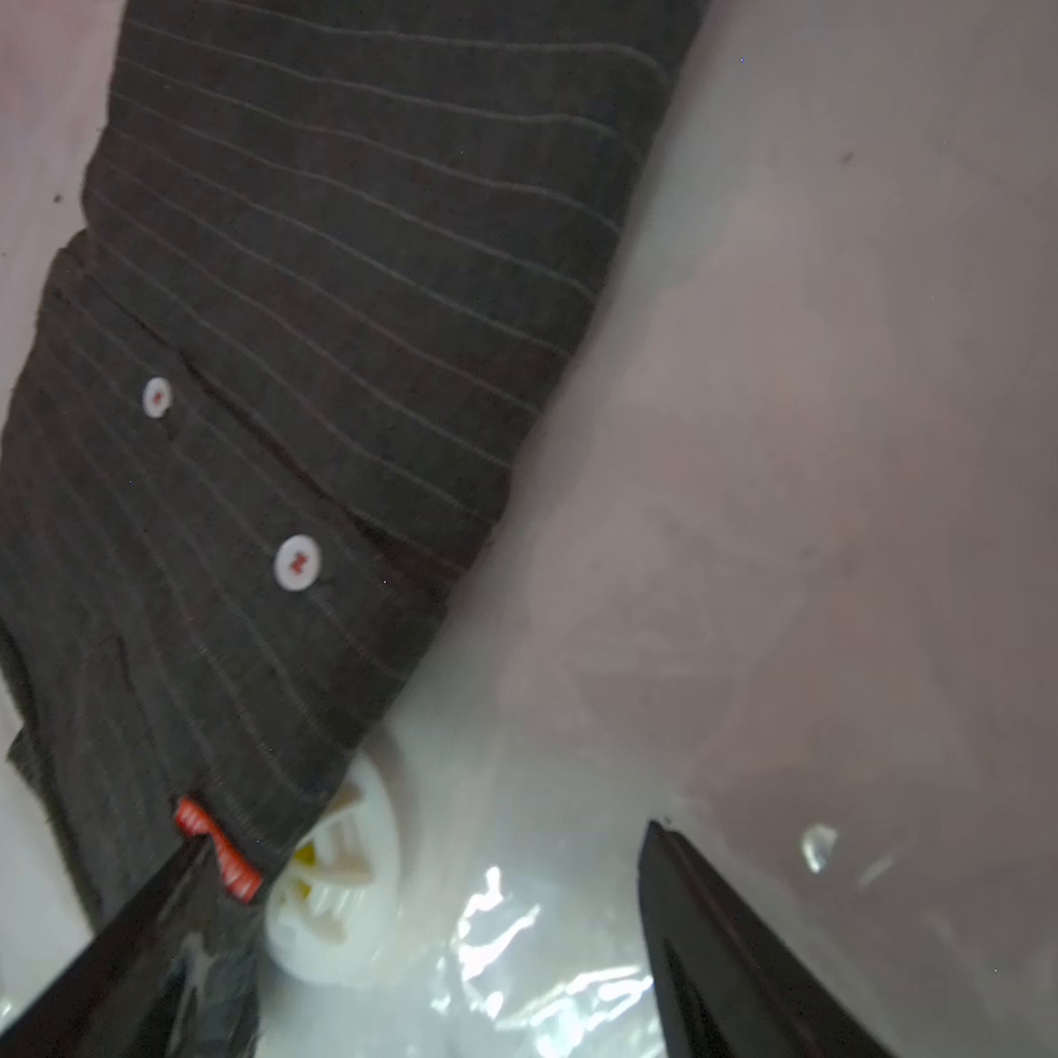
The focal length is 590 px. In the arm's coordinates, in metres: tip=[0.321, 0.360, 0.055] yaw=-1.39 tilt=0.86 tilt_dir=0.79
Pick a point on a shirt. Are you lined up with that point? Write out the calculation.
Shirt: at (318, 364)
Going straight down, the gripper lands at: (534, 823)
Error right in the picture ≈ -0.046 m
Error up in the picture ≈ 0.098 m
Picture right, in the arm's axes = (cos(yaw), sin(yaw)) = (cos(-1.39), sin(-1.39)) = (0.180, -0.984)
Picture up, in the arm's axes = (-sin(yaw), cos(yaw)) = (0.984, 0.180)
Move = error right × picture right + error up × picture up = -0.046 × (0.180, -0.984) + 0.098 × (0.984, 0.180) = (0.088, 0.063) m
Goal = tip + move = (0.321, 0.360) + (0.088, 0.063) = (0.409, 0.423) m
Distance to move = √(0.088² + 0.063²) = 0.108 m
Lined up (within 0.02 m)? 0.108 ≥ 0.02, so no
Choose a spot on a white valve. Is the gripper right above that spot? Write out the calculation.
White valve: at (331, 878)
Going straight down, the gripper lands at: (534, 823)
Error right in the picture ≈ -0.051 m
Error up in the picture ≈ -0.018 m
Picture right, in the arm's axes = (cos(yaw), sin(yaw)) = (cos(-1.39), sin(-1.39)) = (0.180, -0.984)
Picture up, in the arm's axes = (-sin(yaw), cos(yaw)) = (0.984, 0.180)
Move = error right × picture right + error up × picture up = -0.051 × (0.180, -0.984) + (-0.018) × (0.984, 0.180) = (-0.027, 0.047) m
Goal = tip + move = (0.321, 0.360) + (-0.027, 0.047) = (0.294, 0.407) m
Distance to move = √((-0.027)² + 0.047²) = 0.054 m
Lined up (within 0.02 m)? 0.054 ≥ 0.02, so no
